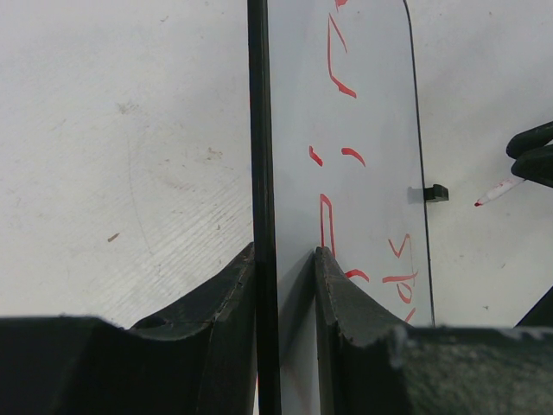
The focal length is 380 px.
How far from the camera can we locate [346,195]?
7.38 inches

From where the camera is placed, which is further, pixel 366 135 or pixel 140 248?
pixel 140 248

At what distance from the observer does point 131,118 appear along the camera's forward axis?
0.38m

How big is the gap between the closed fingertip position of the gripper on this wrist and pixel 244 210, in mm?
230

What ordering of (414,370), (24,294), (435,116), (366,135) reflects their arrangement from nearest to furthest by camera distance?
(414,370) < (366,135) < (24,294) < (435,116)

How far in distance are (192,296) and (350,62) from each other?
17.0 cm

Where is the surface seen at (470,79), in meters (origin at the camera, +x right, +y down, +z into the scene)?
(0.223, -0.148, 0.415)

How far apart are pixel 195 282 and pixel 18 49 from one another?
282 mm

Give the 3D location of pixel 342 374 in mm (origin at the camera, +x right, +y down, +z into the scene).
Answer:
(10, 26, 56)

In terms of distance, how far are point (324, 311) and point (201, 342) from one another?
3.6 cm

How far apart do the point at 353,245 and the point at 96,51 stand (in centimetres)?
33.8

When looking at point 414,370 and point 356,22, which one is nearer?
point 414,370

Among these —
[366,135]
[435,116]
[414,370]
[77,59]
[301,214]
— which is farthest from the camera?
[435,116]

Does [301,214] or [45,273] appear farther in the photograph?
[45,273]

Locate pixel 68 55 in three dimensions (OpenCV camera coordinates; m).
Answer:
(-0.203, -0.149, 0.379)

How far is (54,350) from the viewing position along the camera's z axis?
34 millimetres

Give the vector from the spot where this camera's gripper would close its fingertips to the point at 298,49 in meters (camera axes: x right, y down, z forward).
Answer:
(0.004, -0.085, 0.007)

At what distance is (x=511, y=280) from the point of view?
1.293ft

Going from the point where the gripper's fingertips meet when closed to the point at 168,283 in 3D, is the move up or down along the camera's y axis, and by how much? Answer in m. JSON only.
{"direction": "down", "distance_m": 0.053}

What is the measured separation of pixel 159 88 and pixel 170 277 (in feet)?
0.62

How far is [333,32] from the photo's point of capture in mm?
192

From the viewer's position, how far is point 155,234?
36.7 centimetres

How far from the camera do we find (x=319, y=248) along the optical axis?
13.9 centimetres

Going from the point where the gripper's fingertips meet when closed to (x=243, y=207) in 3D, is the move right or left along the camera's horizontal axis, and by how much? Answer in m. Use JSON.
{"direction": "left", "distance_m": 0.037}

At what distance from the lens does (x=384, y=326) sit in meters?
0.07

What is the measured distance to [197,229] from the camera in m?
0.37

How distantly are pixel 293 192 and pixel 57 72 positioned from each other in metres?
0.34
